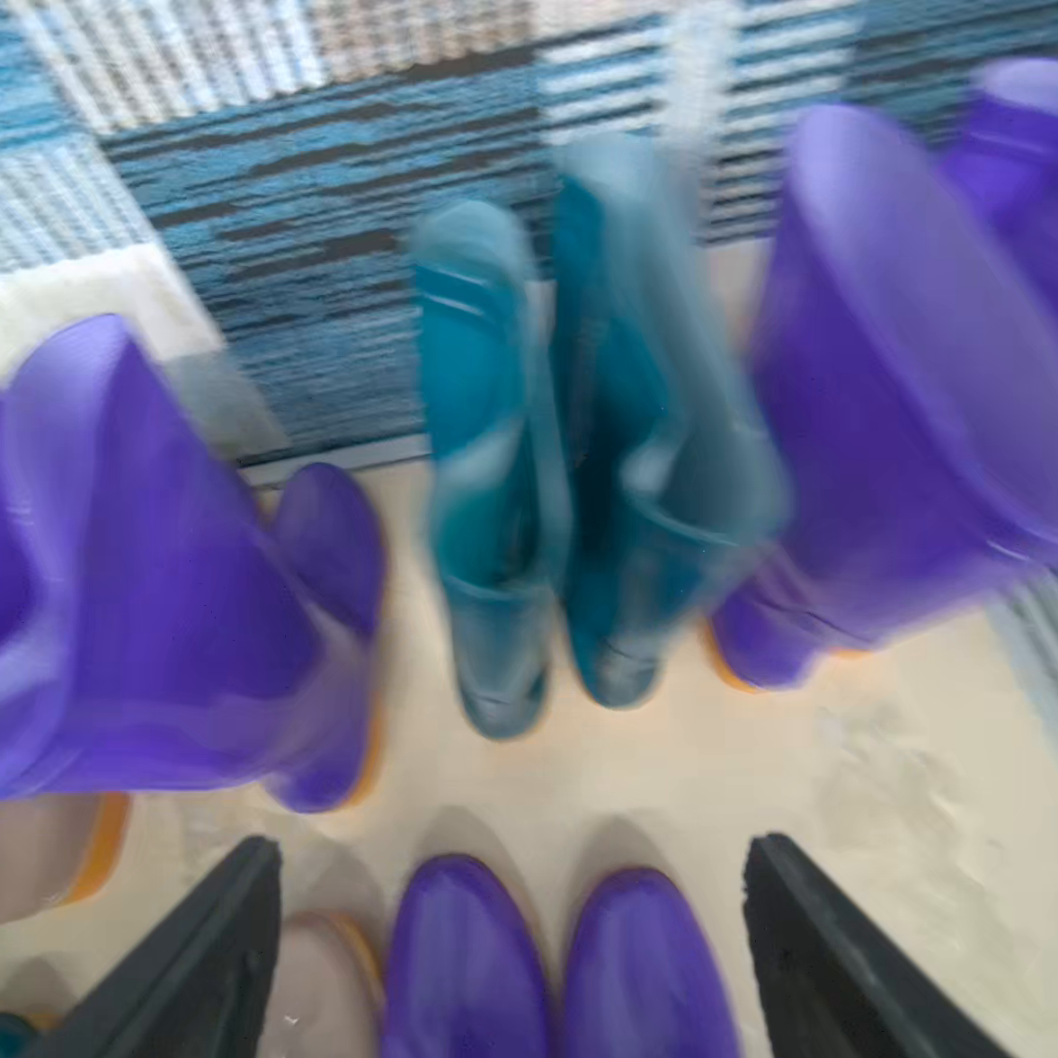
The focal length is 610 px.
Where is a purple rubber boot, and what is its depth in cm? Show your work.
Position in the image: (466, 1024)
Edges: (386, 967), (541, 967)
Span in the image = 541 − 386 = 155 px
True span ≈ 8.3 cm
Depth = focal length × true span ÷ span in the image = 610 × 8.3 ÷ 155 = 32.7 cm
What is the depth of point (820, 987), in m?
0.076
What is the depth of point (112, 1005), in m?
0.063
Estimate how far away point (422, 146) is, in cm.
36.2
